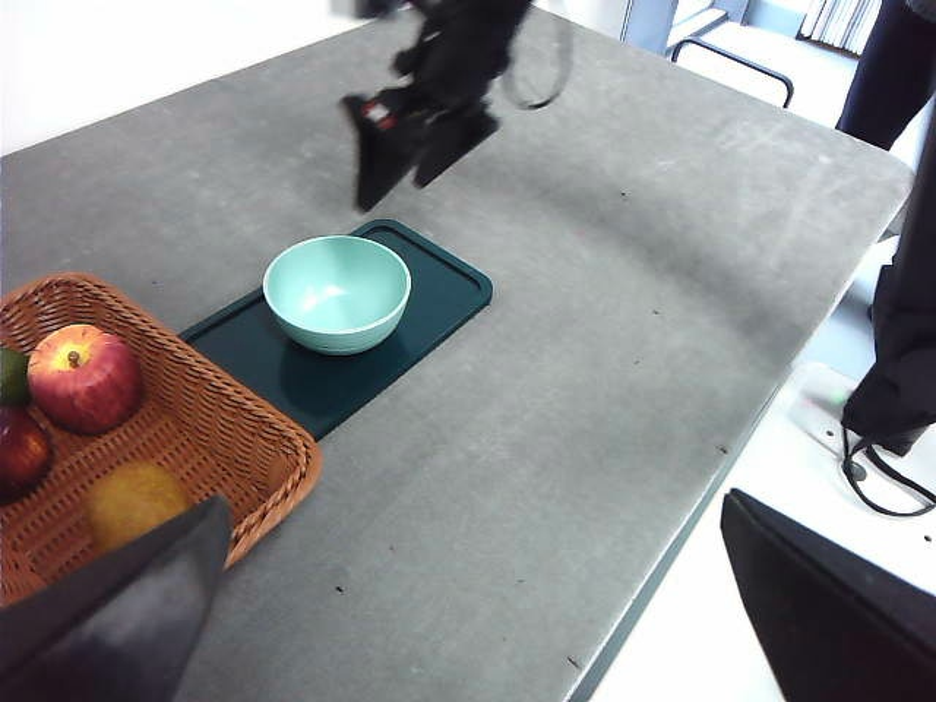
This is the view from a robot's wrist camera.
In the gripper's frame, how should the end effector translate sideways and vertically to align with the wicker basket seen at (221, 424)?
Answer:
Left by 18.6 centimetres, then down by 14.5 centimetres.
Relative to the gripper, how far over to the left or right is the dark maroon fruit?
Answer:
Left by 30.0 centimetres.
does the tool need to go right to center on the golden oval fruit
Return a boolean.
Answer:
False
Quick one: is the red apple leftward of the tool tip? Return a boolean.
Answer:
True
